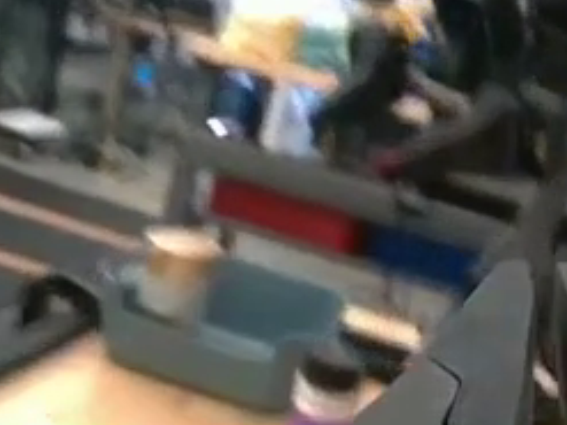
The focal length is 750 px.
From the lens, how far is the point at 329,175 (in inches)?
92.06

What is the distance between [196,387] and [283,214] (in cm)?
180.2

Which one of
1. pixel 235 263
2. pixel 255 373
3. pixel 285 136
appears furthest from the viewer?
pixel 285 136

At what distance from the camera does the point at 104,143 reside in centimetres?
444.5

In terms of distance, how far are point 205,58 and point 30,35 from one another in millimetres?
2320

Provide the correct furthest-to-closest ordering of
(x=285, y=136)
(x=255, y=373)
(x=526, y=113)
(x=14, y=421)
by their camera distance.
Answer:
1. (x=285, y=136)
2. (x=255, y=373)
3. (x=14, y=421)
4. (x=526, y=113)

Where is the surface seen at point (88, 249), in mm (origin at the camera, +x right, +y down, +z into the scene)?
(-733, 139, 3199)

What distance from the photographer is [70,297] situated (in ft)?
2.457

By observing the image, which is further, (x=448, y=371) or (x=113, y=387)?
(x=113, y=387)

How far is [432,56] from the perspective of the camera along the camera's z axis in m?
0.486

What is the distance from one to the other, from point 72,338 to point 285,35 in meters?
1.778

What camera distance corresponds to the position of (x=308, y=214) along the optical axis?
2.416 meters

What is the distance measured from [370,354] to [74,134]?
3.927 m

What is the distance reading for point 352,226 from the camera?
92.66 inches

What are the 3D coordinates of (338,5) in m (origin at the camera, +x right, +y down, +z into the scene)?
(0.176, -0.657, 2.369)

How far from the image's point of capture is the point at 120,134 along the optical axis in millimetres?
4631

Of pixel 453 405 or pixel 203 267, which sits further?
pixel 203 267

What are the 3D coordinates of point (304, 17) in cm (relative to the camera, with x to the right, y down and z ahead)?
(6.9, -60.9, 235.1)

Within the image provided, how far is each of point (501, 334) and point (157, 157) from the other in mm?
4623

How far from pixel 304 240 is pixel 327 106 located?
1970mm

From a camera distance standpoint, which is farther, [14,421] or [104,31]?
[104,31]

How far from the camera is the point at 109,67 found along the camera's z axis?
16.152 ft

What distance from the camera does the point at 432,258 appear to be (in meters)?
2.271
